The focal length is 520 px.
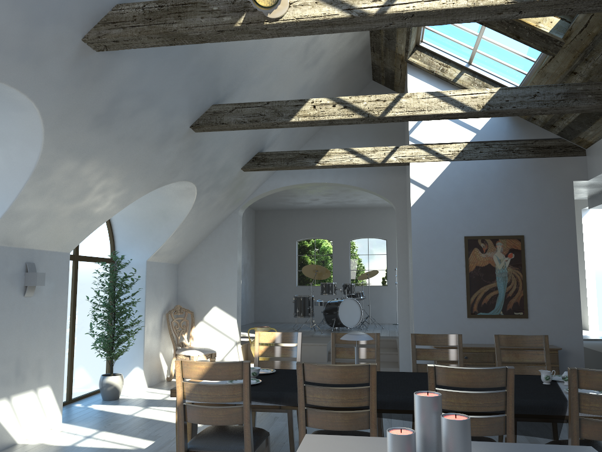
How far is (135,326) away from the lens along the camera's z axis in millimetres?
6910

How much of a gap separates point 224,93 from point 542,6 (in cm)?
323

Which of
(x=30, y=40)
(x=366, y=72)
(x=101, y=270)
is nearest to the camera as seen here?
(x=30, y=40)

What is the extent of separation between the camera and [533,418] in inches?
125

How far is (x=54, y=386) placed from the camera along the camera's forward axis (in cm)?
539

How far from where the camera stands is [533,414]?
319cm

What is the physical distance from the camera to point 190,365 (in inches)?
123

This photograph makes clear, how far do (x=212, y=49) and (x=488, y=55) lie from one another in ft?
11.8

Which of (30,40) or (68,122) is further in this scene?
(68,122)

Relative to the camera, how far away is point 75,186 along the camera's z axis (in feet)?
15.7

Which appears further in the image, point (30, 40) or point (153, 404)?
point (153, 404)

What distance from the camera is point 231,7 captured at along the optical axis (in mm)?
3361

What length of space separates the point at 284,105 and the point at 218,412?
3236mm

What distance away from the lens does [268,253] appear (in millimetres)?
13760

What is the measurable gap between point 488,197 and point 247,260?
7.47 m

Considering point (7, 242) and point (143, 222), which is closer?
point (7, 242)

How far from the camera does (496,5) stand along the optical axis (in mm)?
3097

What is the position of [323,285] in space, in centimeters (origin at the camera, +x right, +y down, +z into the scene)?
(48, 126, 1111)

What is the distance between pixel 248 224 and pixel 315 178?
510cm

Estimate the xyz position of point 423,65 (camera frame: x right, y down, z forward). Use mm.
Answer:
(1651, -2165, 7021)

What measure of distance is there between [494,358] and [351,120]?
11.1ft

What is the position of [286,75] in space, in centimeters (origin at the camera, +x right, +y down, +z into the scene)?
(-18, -177, 613)

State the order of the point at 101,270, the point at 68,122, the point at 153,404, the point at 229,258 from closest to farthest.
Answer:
the point at 68,122
the point at 153,404
the point at 101,270
the point at 229,258
